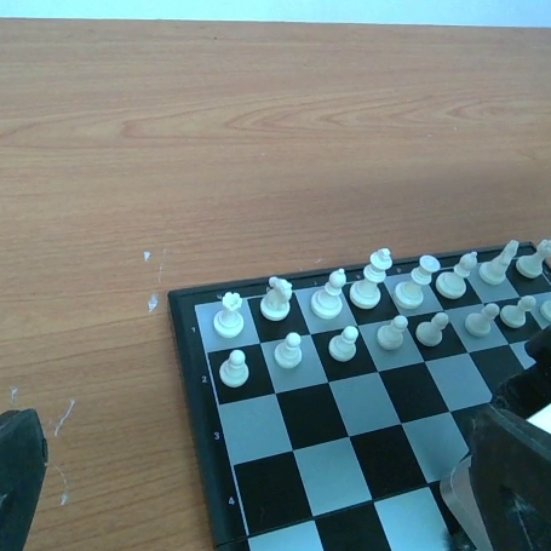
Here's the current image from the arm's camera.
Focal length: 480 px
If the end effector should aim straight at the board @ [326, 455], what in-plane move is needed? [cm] 3.6 to the right; 11.6 down
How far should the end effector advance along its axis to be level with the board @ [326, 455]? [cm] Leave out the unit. 10.7
